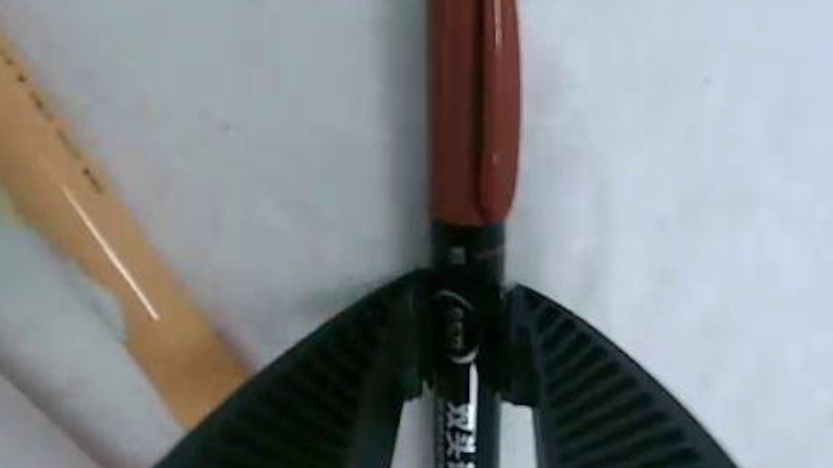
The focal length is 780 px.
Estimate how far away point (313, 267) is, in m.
0.13
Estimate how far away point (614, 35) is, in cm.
12.0
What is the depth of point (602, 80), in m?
0.12
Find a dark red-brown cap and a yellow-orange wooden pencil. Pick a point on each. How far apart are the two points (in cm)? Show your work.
Dark red-brown cap: pixel (473, 73), depth ≈ 11.5 cm
Yellow-orange wooden pencil: pixel (79, 213), depth ≈ 12.0 cm
Offset in the image plane ≈ 6.4 cm
Depth offset = 12.0 - 11.5 = 0.5 cm
Straight-line distance = √(offset in the image plane² + depth offset²) = √(6.4² + 0.5²) = 6.4 cm
